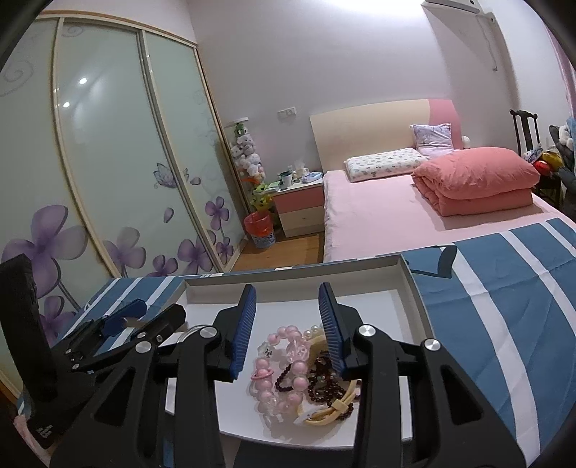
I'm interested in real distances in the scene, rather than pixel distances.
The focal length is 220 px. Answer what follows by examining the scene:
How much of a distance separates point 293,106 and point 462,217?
66.96 inches

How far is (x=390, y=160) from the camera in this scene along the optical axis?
5.067 feet

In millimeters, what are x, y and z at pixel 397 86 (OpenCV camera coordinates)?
(1018, -1370, 1552)

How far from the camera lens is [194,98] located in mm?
1624

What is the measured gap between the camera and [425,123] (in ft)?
5.160

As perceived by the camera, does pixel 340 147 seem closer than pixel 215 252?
No

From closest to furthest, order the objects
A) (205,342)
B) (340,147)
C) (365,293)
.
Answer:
(205,342)
(365,293)
(340,147)

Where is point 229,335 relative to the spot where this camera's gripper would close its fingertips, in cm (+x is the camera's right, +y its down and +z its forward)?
(-2.4, 0.3, -5.2)

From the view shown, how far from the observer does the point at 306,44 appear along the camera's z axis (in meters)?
1.515

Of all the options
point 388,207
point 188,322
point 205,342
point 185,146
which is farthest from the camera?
point 185,146

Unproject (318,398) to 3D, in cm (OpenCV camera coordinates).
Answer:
(2.3, 12.8, 13.7)

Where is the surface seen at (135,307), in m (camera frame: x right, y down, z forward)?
(-0.152, 0.074, 0.175)

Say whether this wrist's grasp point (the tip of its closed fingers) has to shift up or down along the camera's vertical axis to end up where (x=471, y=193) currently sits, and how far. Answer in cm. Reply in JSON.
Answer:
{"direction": "up", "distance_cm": 21.6}

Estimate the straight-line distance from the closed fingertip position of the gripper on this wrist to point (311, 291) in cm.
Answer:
15.4

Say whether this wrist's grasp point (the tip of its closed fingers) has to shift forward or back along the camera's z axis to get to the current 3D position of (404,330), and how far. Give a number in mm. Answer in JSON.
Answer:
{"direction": "forward", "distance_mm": 56}

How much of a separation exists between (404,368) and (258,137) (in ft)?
7.323

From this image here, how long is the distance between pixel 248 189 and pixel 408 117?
5.578ft

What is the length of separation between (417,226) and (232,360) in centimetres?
101.5

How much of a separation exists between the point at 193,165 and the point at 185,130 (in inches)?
12.03

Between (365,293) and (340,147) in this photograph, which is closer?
(365,293)

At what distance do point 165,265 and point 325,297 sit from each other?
4.410 ft

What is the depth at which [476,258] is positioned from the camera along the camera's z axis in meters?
0.226

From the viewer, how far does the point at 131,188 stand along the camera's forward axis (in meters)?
1.014

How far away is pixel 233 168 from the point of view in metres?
2.171

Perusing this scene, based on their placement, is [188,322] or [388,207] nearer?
[188,322]

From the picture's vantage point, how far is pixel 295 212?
77.07 inches

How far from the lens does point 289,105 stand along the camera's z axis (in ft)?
6.051
